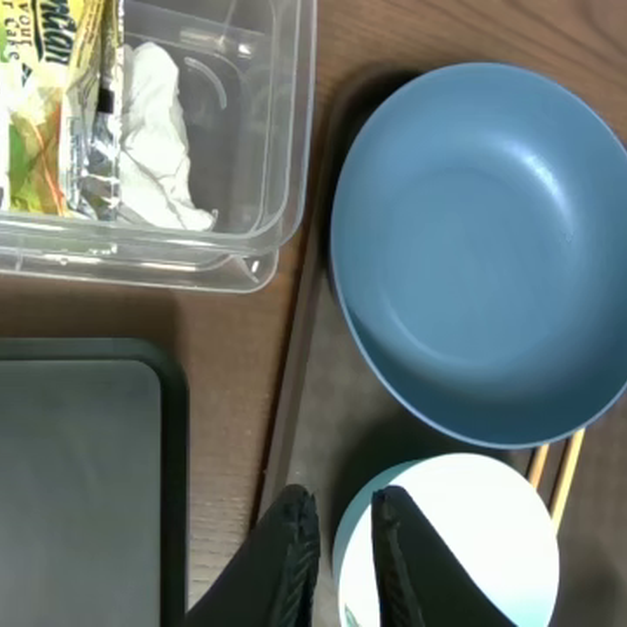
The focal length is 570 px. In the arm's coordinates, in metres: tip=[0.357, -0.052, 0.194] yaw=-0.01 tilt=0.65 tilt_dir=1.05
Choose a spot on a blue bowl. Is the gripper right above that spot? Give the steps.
Blue bowl: at (495, 235)
Where the gripper would land: (194, 419)
Gap right in the image ≈ 0.174 m
Gap up in the image ≈ 0.108 m
Image right, in the arm's axes = (cos(yaw), sin(yaw)) = (cos(-0.01), sin(-0.01)) = (1.000, -0.010)
Image up, in the arm's axes = (-sin(yaw), cos(yaw)) = (0.010, 1.000)
Move = gap right × image right + gap up × image up = 0.174 × (1.000, -0.010) + 0.108 × (0.010, 1.000) = (0.175, 0.106) m
New position = tip + move = (0.357, -0.052) + (0.175, 0.106) = (0.532, 0.054) m
Distance to move = √(0.175² + 0.106²) = 0.205 m
Lined up (within 0.02 m)? 0.205 ≥ 0.02, so no
